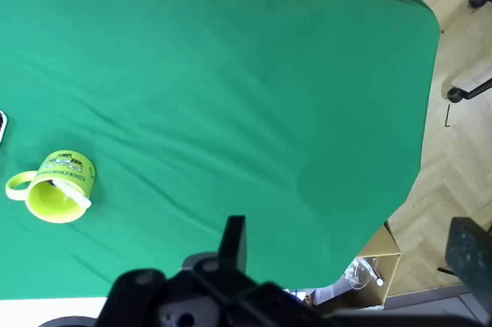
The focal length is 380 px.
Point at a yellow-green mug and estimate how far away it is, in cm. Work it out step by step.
Pixel: (66, 167)
Edge pixels: (40, 165), (74, 220)
Size in pixels = √((74 - 40)² + (220 - 165)²) = 65 px
Real size ≈ 10.1 cm
Depth = focal length × real size / size in pixels = 380 × 10.1 / 65 = 59.0 cm
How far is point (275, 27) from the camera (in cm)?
61.8
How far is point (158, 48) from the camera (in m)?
0.592
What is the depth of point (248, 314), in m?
0.090
